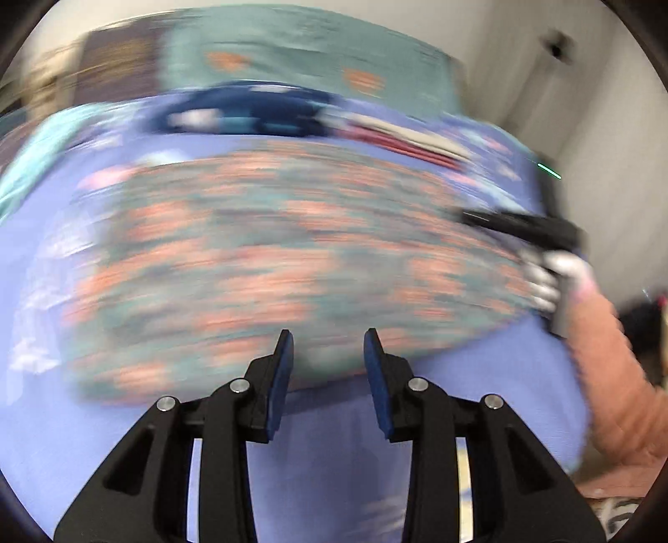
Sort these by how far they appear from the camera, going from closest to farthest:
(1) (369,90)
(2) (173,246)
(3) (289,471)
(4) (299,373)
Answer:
(3) (289,471) < (4) (299,373) < (2) (173,246) < (1) (369,90)

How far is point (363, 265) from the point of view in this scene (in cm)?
18.8

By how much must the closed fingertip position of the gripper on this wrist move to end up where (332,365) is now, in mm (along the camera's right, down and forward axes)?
(1, 19, 12)

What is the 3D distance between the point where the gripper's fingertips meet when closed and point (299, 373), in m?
0.029

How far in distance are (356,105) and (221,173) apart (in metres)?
0.678

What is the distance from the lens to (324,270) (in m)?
0.179

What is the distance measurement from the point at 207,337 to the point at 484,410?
0.458 ft

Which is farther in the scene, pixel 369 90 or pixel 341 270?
pixel 369 90

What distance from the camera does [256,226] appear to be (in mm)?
195

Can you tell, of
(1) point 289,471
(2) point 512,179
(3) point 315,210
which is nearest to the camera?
(1) point 289,471

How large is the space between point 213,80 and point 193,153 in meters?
0.750

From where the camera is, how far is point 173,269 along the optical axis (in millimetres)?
152

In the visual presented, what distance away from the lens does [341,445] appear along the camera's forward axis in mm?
118

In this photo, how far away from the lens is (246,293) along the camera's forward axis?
157 mm

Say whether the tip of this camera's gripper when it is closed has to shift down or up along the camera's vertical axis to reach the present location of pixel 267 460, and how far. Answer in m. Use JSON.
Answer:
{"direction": "down", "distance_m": 0.063}

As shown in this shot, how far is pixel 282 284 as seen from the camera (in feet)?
0.545

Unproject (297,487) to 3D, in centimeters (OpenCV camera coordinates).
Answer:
(-1.7, 11.1, 9.8)

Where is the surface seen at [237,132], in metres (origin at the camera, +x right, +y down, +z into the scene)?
(-0.169, -0.253, 0.393)

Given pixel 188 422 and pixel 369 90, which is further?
pixel 369 90

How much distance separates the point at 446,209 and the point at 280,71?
94.8cm

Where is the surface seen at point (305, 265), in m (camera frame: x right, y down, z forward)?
(-0.018, -0.005, 0.179)

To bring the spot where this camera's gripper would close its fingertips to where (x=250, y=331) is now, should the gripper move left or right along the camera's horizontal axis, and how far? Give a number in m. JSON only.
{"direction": "left", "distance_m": 0.047}

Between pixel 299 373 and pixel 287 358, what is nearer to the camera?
pixel 287 358

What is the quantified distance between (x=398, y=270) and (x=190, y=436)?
17.4 centimetres

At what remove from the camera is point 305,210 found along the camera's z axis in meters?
0.221

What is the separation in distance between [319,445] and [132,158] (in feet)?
1.372

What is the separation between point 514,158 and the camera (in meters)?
0.717
